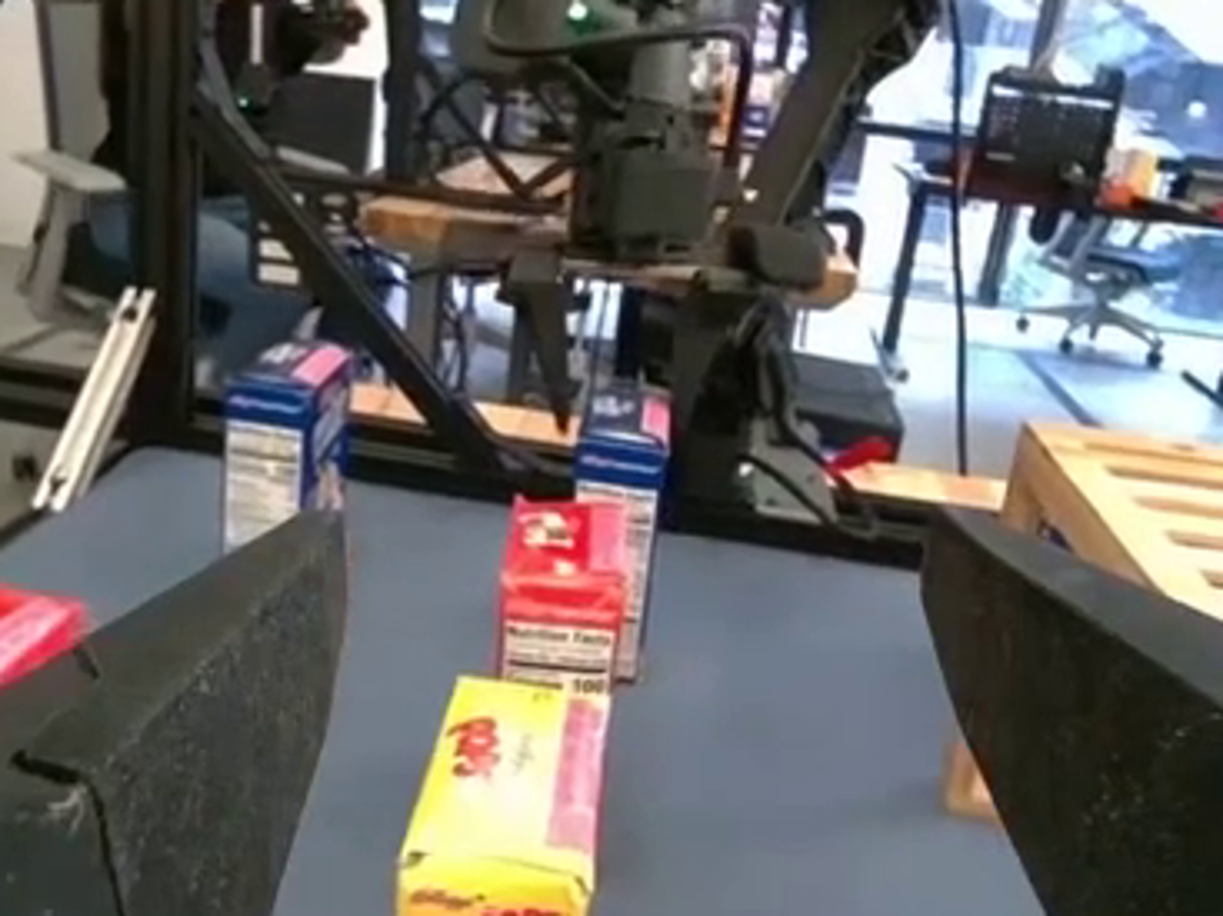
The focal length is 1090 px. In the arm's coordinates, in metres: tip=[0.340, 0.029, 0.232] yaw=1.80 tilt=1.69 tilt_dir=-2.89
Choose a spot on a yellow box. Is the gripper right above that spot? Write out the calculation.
Yellow box: at (494, 871)
Going straight down, the gripper lands: below the picture
Gap right in the picture ~ -0.009 m
Gap up in the picture ~ 0.097 m
Picture right, in the arm's axes = (cos(yaw), sin(yaw)) = (cos(1.80), sin(1.80)) = (-0.227, 0.974)
Picture up, in the arm's axes = (-sin(yaw), cos(yaw)) = (-0.974, -0.227)
Move = gap right * picture right + gap up * picture up = -0.009 * (-0.227, 0.974) + 0.097 * (-0.974, -0.227) = (-0.092, -0.031) m
Goal = tip + move = (0.340, 0.029) + (-0.092, -0.031) = (0.248, -0.002) m
Distance to move = sqrt((-0.092)**2 + (-0.031)**2) = 0.097 m
Lined up (within 0.02 m)? 0.097 >= 0.02, so no
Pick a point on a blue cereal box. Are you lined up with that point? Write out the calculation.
Blue cereal box: at (621, 451)
Going straight down, the gripper lands: below the picture
Gap right in the picture ~ 0.028 m
Gap up in the picture ~ 0.365 m
Picture right, in the arm's axes = (cos(yaw), sin(yaw)) = (cos(1.80), sin(1.80)) = (-0.227, 0.974)
Picture up, in the arm's axes = (-sin(yaw), cos(yaw)) = (-0.974, -0.227)
Move = gap right * picture right + gap up * picture up = 0.028 * (-0.227, 0.974) + 0.365 * (-0.974, -0.227) = (-0.362, -0.056) m
Goal = tip + move = (0.340, 0.029) + (-0.362, -0.056) = (-0.022, -0.027) m
Distance to move = sqrt((-0.362)**2 + (-0.056)**2) = 0.366 m
Lined up (within 0.02 m)? 0.366 >= 0.02, so no
